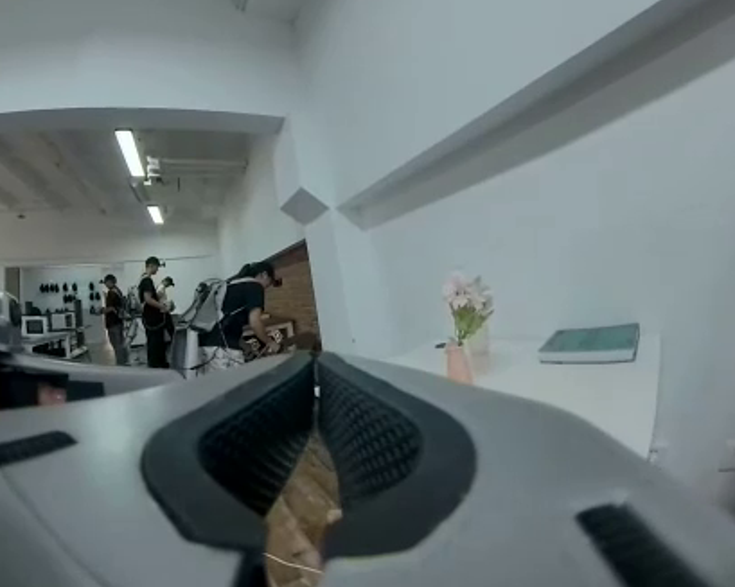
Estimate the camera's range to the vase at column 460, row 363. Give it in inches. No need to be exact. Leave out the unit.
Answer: 26
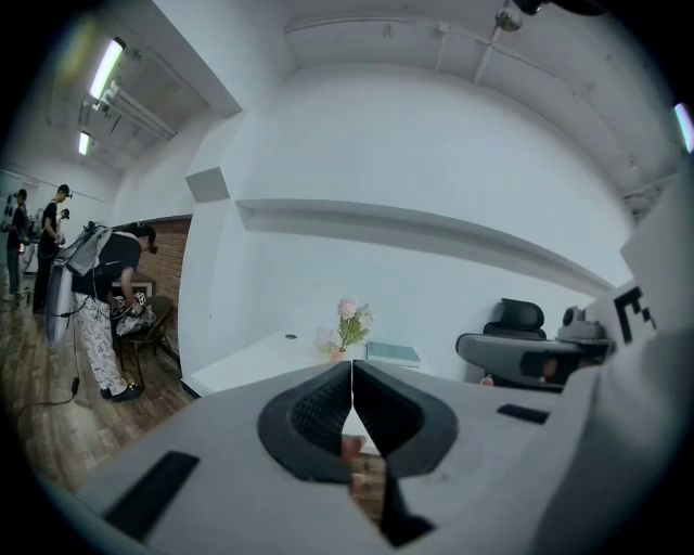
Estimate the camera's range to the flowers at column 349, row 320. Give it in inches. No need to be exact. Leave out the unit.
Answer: 19
